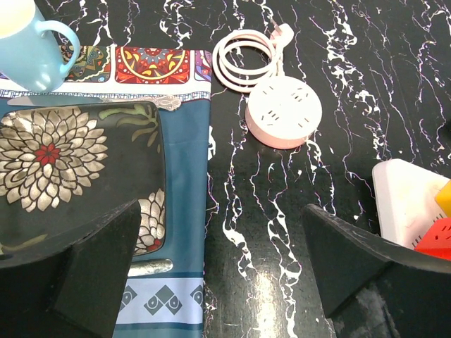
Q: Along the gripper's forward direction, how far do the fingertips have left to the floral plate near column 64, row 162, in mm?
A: approximately 142 mm
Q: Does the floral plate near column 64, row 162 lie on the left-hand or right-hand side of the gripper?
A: left
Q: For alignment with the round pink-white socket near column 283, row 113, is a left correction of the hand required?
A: no
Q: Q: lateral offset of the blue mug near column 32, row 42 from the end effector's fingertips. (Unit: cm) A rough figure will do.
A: 22 cm to the left
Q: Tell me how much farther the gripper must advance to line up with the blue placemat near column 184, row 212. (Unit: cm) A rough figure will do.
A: approximately 9 cm
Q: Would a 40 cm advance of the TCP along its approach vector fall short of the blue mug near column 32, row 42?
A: no
